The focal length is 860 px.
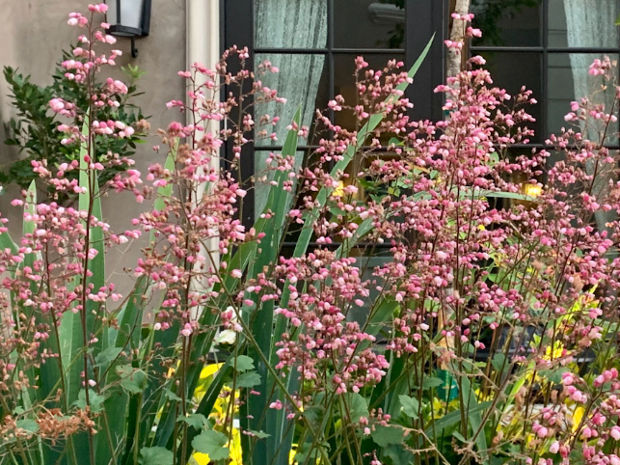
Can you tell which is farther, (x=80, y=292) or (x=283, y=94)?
(x=283, y=94)

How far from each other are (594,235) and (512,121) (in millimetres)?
173

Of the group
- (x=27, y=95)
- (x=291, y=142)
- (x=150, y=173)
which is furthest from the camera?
(x=27, y=95)

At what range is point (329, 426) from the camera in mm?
1030

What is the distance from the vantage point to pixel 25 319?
1008mm

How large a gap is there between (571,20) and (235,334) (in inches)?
138

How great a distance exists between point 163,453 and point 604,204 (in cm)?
59

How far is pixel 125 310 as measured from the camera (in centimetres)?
120

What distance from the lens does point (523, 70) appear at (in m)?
4.09

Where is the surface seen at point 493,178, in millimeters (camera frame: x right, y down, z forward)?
(253, -74, 1160)

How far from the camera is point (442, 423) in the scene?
40.1 inches

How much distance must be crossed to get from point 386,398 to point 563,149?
404 mm

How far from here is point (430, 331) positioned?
43.4 inches

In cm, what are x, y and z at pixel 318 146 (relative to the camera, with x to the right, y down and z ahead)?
(1, -10, 105)

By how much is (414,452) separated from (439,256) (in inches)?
11.7

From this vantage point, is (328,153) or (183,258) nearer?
(183,258)

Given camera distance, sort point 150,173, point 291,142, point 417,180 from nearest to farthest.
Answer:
1. point 150,173
2. point 417,180
3. point 291,142

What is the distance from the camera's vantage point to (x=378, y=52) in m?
4.17

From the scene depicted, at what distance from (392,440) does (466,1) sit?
1103 millimetres

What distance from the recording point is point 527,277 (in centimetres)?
106

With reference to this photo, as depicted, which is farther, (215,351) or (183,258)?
(215,351)

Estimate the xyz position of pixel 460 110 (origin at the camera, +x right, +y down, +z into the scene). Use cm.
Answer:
(16, -13, 91)

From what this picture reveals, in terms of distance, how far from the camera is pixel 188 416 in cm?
93
